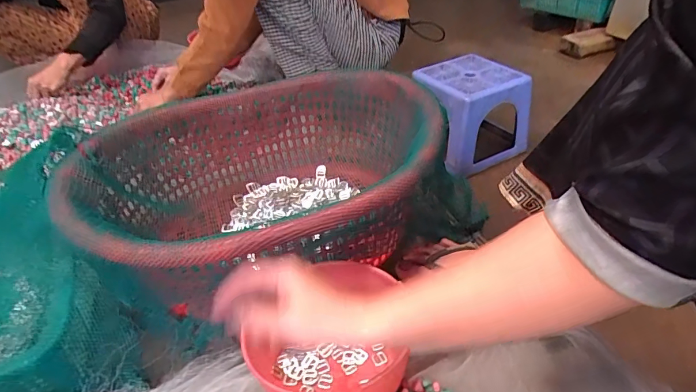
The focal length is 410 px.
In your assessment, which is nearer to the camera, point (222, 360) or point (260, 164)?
point (222, 360)

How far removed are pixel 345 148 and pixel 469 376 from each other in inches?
18.42

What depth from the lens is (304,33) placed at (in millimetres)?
928

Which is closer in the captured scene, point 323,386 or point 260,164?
point 323,386

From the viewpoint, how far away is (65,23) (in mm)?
1283

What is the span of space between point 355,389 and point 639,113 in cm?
40.3

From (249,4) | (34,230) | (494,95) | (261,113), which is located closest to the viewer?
(34,230)

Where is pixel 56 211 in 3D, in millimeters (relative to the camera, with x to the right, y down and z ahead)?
(-332, 17, 465)

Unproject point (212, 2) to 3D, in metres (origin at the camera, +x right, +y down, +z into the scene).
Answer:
(-0.267, -0.381, 0.803)

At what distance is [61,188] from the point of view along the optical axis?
498 mm

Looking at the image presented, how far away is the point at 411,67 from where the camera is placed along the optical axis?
1.878 m

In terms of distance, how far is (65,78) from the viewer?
1.144 m

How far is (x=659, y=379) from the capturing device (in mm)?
650

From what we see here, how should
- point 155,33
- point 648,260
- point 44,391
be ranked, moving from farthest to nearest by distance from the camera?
point 155,33 > point 44,391 > point 648,260

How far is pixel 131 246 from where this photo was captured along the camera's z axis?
0.429m

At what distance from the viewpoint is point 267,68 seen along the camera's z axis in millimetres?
1220

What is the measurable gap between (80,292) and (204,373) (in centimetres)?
17.3

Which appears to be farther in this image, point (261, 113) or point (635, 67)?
point (261, 113)

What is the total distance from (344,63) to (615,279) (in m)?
0.879

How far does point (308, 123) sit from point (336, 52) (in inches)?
12.46

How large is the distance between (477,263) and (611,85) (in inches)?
6.75

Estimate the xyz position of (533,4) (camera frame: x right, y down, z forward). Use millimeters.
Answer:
(810, -835, 1779)

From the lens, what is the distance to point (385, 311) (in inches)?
12.67
